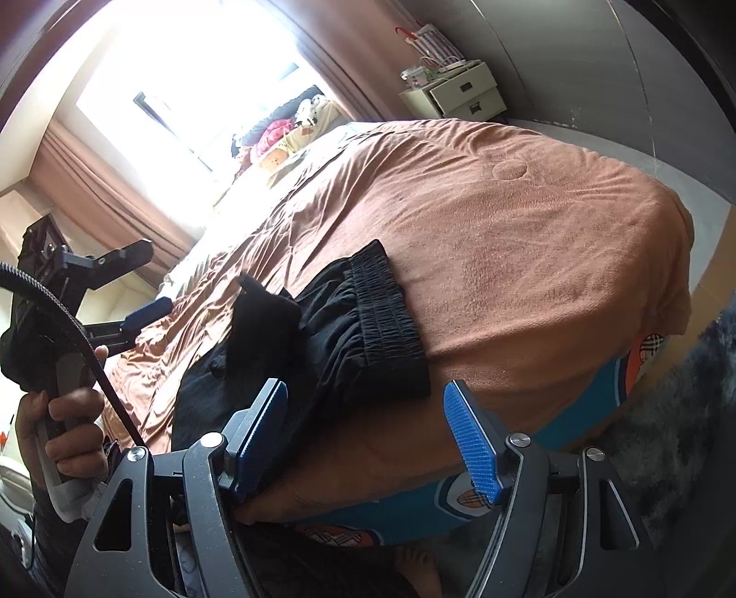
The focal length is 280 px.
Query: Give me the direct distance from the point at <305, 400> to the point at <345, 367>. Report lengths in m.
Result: Looks like 0.047 m.
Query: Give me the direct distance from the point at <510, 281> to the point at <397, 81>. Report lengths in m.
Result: Looks like 1.561 m.
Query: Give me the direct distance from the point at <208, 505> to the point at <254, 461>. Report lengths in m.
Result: Looks like 0.029 m.
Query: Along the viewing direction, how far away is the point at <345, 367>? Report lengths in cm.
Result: Looks like 22.1 cm.
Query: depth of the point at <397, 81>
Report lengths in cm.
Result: About 119.6 cm.
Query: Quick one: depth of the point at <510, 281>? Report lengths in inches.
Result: Looks like 9.4 in.
